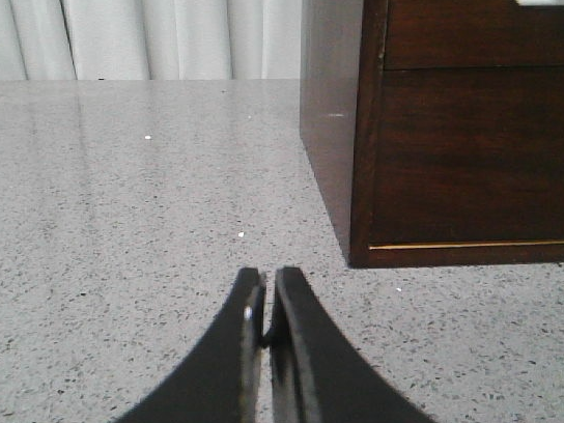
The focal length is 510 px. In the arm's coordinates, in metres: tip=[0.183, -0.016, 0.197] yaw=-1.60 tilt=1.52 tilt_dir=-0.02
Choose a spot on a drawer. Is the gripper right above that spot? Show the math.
Drawer: at (454, 13)
Spot straight below the gripper: below the image
Offset right in the image: about 0.091 m
Offset up in the image: about 0.161 m
Image right, in the arm's axes = (cos(yaw), sin(yaw)) = (cos(-1.60), sin(-1.60)) = (-0.029, -1.000)
Image up, in the arm's axes = (-sin(yaw), cos(yaw)) = (1.000, -0.029)
Move = offset right * image right + offset up * image up = 0.091 * (-0.029, -1.000) + 0.161 * (1.000, -0.029) = (0.158, -0.096) m
New position = tip + move = (0.183, -0.016) + (0.158, -0.096) = (0.341, -0.112) m
Distance to move = sqrt(0.158^2 + (-0.096)^2) = 0.185 m
Lined up (within 0.02 m)? 0.185 >= 0.02, so no
